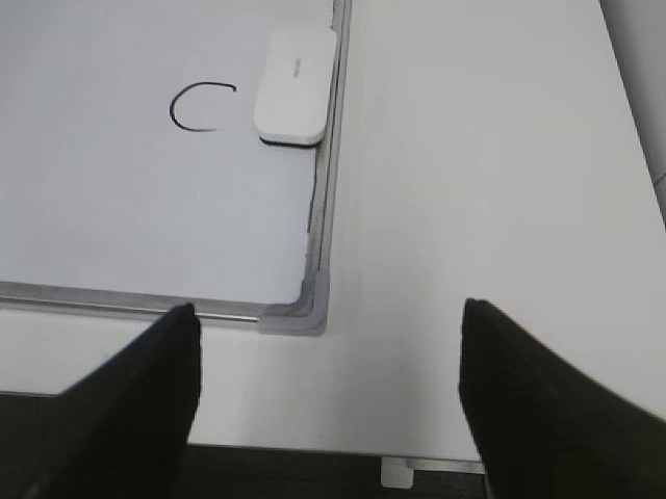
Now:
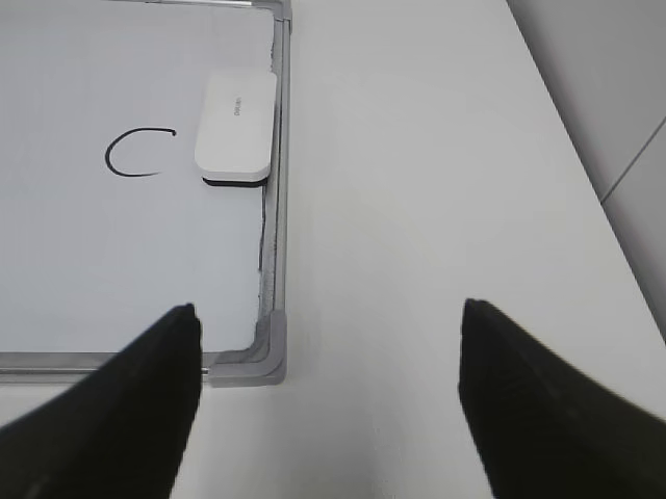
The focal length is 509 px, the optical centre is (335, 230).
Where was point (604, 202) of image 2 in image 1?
[657, 184]
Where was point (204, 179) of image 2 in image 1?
[261, 138]
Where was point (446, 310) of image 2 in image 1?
[482, 283]
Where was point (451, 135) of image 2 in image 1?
[507, 105]
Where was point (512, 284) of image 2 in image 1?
[550, 263]
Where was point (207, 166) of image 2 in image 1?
[265, 128]
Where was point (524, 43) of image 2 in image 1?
[598, 6]
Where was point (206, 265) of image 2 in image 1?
[259, 223]
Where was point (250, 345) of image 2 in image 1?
[295, 300]
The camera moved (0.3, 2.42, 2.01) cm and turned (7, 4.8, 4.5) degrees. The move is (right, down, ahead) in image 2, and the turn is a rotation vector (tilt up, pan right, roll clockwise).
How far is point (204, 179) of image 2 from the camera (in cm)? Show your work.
In image 1: (261, 138)
Lens distortion: small
Without the rotation = (261, 138) rotated by (-7, -4.8, -4.5) degrees = (214, 208)
Parallax in y = 208 - 179 = 29 px
Pixels from centre = 208 - 230 = -22 px
Depth = (focal length · move down - pixels from centre · move ahead) / parallax = (509 · 2.42 - (-22) · 2.01) / 29 = (1231.78 - (-44.22)) / 29 = 1276 / 29 = 44.0 cm
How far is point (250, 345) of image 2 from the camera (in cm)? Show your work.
In image 1: (295, 300)
Lens distortion: small
Without the rotation = (295, 300) rotated by (-7, -4.8, -4.5) degrees = (258, 371)
Parallax in y = 371 - 345 = 26 px
Pixels from centre = 371 - 230 = 141 px
Depth = (focal length · move down - pixels from centre · move ahead) / parallax = (509 · 2.42 - 141 · 2.01) / 26 = (1231.78 - 283.41) / 26 = 948.37 / 26 = 36.5 cm
